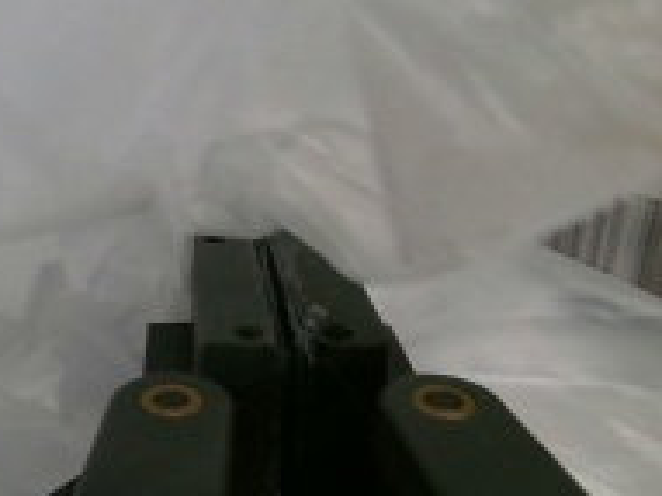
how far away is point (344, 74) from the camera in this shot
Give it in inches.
around 5.3 inches

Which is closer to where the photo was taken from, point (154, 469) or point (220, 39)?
point (154, 469)

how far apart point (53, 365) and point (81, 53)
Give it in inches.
around 1.9 inches

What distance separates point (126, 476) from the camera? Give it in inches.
around 2.3 inches

